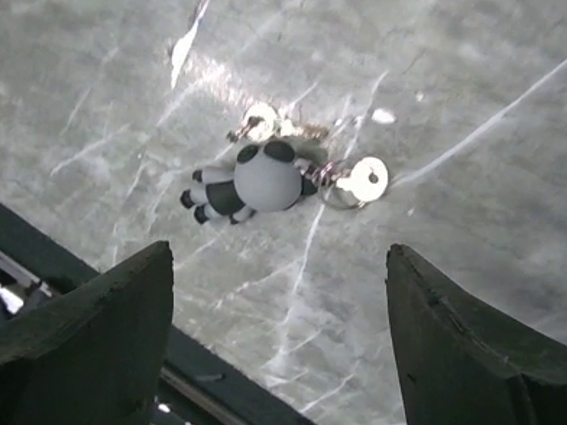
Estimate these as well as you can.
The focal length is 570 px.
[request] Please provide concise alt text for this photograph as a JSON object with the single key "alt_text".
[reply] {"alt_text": "A grey and black figurine keychain with keys lying on a grey marbled surface, with dark gripper fingers at the lower edge."}
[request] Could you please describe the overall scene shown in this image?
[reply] A grey and black figurine with metal keys attached rests on a grey surface with white, marble-like veins. Two dark gripper fingers extend into the view from the lower left and lower right. A dark edge of the surface runs diagonally across the lower left portion of the scene.
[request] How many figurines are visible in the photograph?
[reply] There is one figurine visible in the photograph.
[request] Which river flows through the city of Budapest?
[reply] The Danube flows through the city of Budapest.
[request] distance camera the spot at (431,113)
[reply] 207 millimetres.
